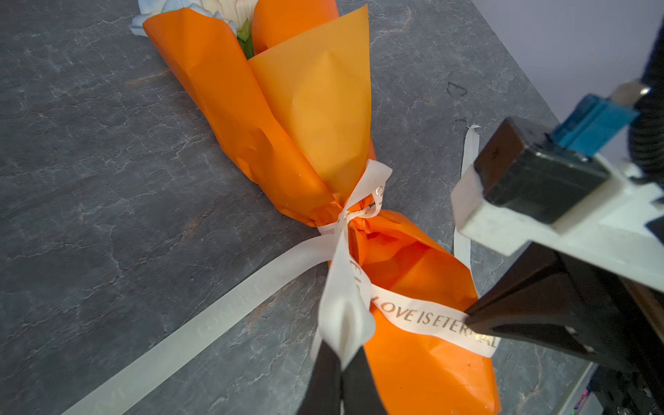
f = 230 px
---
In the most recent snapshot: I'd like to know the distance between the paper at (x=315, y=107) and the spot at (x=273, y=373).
approx. 8.7 inches
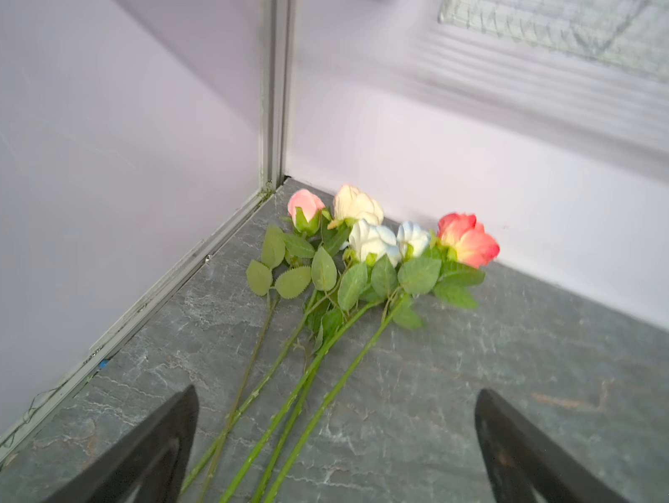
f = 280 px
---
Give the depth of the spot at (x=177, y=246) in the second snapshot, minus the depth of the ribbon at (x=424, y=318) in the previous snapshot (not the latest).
6.7 inches
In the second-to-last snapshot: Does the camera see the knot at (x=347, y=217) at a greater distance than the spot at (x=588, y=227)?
yep
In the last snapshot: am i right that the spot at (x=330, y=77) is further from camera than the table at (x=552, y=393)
yep
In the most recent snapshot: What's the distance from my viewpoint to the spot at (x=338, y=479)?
approx. 9.2 inches
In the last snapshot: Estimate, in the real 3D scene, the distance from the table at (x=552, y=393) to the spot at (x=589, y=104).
approx. 12.2 inches
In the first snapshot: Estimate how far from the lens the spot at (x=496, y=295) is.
approx. 6.2 inches
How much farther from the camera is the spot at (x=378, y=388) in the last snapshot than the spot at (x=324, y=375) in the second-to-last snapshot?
8.7 inches
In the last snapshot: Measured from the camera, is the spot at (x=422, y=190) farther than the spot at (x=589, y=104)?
yep
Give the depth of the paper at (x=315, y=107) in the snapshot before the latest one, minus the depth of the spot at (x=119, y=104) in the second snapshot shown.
-1.3 inches
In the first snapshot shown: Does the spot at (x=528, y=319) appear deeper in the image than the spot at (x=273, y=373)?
nope
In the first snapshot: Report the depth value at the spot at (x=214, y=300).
approx. 8.3 inches
